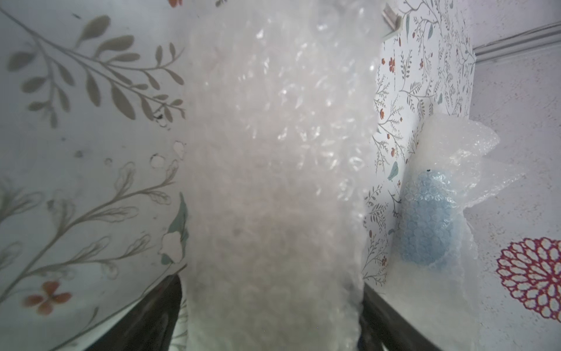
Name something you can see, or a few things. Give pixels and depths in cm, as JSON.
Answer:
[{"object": "small light blue vase", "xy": [424, 224], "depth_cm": 25.3}]

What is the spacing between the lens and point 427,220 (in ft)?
0.83

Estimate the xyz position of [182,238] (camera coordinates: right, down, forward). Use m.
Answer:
(-0.043, 0.031, 0.100)

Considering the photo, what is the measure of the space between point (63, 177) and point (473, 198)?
393 millimetres

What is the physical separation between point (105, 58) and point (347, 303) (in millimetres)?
143

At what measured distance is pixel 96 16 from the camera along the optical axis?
0.250ft

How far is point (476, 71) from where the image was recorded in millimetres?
569

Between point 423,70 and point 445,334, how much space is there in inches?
12.98

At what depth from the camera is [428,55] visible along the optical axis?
308mm

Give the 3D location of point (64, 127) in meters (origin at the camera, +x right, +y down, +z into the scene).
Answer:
(-0.076, -0.016, 0.073)

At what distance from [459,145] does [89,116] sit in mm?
381

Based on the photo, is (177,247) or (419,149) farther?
(419,149)

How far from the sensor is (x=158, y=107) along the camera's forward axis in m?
0.09

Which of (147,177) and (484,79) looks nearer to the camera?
(147,177)

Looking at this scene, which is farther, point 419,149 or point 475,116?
point 475,116

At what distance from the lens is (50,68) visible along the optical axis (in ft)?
0.23

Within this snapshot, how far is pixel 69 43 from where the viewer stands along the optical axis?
72 mm

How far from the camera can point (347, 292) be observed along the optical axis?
0.09 meters
